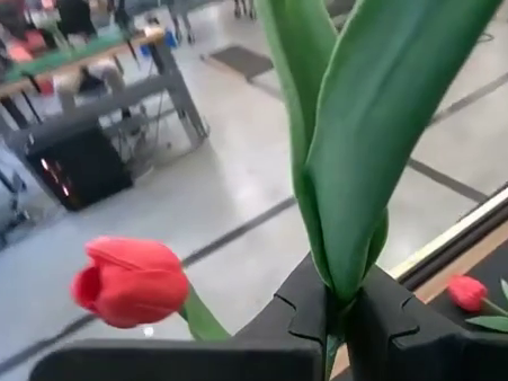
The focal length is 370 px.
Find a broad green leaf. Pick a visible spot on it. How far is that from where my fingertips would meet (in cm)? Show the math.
Where the fingertips would meet: pixel (334, 270), depth ≈ 11.0 cm
Broad green leaf: pixel (407, 40), depth ≈ 5.9 cm
Forward = object depth − fingertip depth = 5.9 − 11.0 = -5.1 cm
Right of the fingertips ≈ 0.7 cm
Down from the fingertips ≈ -4.6 cm
Total distance = √(forward² + right² + down²) = √((-5.1)² + 0.7² + (-4.6)²) = 6.9 cm
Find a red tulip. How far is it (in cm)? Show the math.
Pixel: (468, 289)
Edges: (459, 305), (473, 278)
Size in pixels = √((473 − 459)² + (305 − 278)²) = 30 px
True size ≈ 3.6 cm
Distance from the camera = focal length × true size ÷ size in pixels = 370 × 3.6 ÷ 30 = 44.4 cm
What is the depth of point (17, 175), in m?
2.904
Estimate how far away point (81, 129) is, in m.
2.378
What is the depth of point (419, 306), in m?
0.070
